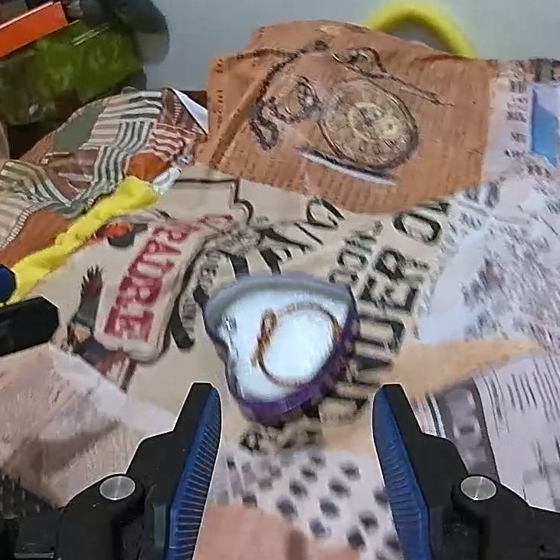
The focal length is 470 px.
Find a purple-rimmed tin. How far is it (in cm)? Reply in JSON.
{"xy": [260, 410], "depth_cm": 27.7}
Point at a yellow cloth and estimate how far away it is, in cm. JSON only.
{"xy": [133, 195], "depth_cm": 58.8}
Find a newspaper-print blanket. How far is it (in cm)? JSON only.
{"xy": [558, 268], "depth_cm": 34.0}
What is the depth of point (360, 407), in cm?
27.4
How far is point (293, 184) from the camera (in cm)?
53.3
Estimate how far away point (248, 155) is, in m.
0.555
